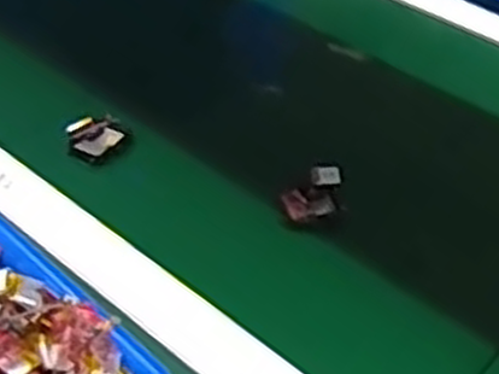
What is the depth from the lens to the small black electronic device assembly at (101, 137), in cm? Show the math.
Edge pixels: (65, 134), (130, 134)
True span across the view ≈ 5.3 cm
Span in the image = 130 − 65 = 65 px
Focal length ≈ 920 px
Depth = focal length × true span / span in the image = 920 × 5.3 / 65 = 75.0 cm
